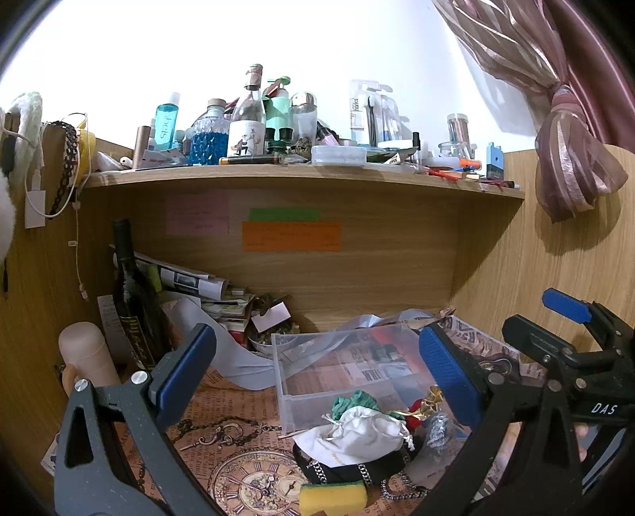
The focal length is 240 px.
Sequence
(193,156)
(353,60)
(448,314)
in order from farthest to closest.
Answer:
(448,314), (353,60), (193,156)

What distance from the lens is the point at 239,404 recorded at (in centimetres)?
31.2

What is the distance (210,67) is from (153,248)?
17.72 inches

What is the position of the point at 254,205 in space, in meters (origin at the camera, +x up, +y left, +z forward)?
(0.105, 0.130, 0.482)

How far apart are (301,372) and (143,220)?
1.528 feet

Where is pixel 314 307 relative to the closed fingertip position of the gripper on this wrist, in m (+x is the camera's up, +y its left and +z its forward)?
(-0.080, 0.008, 0.415)

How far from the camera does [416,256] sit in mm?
557

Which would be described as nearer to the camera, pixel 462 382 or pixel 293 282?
pixel 462 382

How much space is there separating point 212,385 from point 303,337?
17.8cm

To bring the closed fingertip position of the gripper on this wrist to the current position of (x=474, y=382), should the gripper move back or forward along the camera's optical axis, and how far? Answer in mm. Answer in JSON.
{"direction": "back", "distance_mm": 68}

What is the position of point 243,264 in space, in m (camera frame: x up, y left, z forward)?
(-0.017, 0.159, 0.503)

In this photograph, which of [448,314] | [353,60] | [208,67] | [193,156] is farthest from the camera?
[448,314]

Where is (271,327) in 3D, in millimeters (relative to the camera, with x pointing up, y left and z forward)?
(-142, 93, 468)

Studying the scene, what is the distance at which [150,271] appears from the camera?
33.0cm

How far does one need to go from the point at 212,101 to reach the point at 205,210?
238 mm

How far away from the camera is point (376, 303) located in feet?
1.86

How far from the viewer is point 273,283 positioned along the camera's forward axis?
521 mm

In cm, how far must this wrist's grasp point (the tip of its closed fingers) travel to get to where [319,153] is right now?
19.6

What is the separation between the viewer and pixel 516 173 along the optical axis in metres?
0.34

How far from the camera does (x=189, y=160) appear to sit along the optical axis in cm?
29.3

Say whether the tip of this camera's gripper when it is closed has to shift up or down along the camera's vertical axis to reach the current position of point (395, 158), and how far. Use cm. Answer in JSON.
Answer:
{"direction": "up", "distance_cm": 16.6}

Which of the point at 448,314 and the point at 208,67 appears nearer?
the point at 208,67

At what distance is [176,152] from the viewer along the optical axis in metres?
0.30

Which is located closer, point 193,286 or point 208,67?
point 193,286

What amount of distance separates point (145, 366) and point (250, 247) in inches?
12.39

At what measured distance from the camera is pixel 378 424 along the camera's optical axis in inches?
7.67

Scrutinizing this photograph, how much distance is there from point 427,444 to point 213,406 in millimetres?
300
